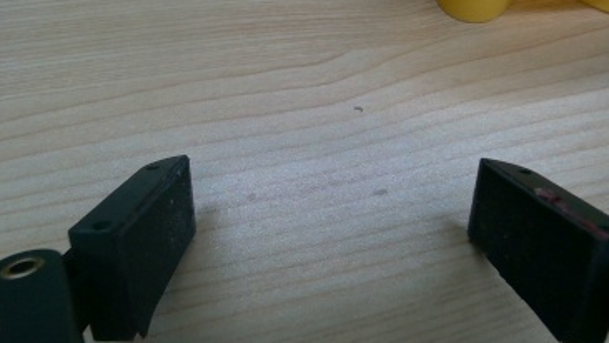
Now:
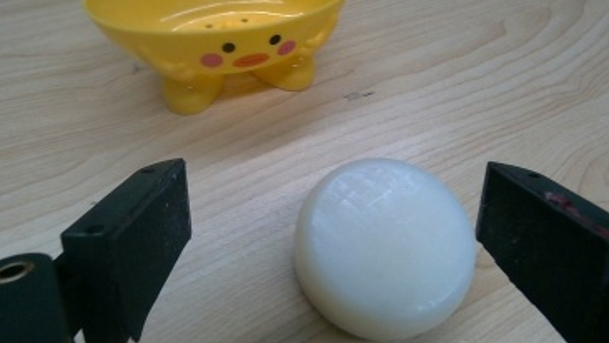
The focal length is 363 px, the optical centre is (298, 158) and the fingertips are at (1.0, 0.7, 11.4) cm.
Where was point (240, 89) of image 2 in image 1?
[539, 1]
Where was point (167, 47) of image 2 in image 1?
out of view
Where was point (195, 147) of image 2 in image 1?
[483, 65]
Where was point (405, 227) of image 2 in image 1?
out of view
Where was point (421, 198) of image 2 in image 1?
out of view
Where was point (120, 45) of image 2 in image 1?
out of view
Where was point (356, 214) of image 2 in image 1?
out of view
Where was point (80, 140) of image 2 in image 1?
[334, 29]
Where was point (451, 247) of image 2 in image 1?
out of view
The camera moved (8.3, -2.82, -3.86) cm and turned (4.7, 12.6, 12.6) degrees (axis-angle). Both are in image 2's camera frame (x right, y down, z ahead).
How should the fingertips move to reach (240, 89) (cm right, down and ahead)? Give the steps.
Same point in image 1: (539, 1)
Lens distortion: small
Without the rotation = (539, 1) rotated by (-4.7, -12.6, -12.6) degrees = (402, 14)
Disparity in x = 402 - 240 = 162 px
Pixels from centre = 402 - 298 = 104 px
Depth = (focal length · move right - pixels from centre · move ahead) / disparity = (363 · 8.3 - 104 · (-3.86)) / 162 = (3012.9 - (-401.44)) / 162 = 3414.34 / 162 = 21.1 cm
Right of the camera = (x - centre x) · depth / focal length = (240 - 298) · 21.1 / 363 = -3.4 cm
Down from the camera = (y - centre y) · depth / focal length = (89 - 158) · 21.1 / 363 = -4.0 cm
From the fingertips = (right, down, depth) - fingertips = (-3.4, -4.0, 21.1) - (1.0, 0.7, 11.4) = (-4.4, -4.7, 9.7) cm
Between the fingers? no
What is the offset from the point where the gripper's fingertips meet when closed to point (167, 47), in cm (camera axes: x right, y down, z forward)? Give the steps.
Same point in image 1: out of view, so can't triangulate
Depth ≈ 15.2 cm
Right of the camera = (x - centre x) · depth / focal length = (167 - 298) · 15.2 / 363 = -5.5 cm
Down from the camera = (y - centre y) · depth / focal length = (47 - 158) · 15.2 / 363 = -4.6 cm
From the fingertips = (right, down, depth) - fingertips = (-5.5, -4.6, 15.2) - (1.0, 0.7, 11.4) = (-6.5, -5.3, 3.8) cm
Between the fingers? no
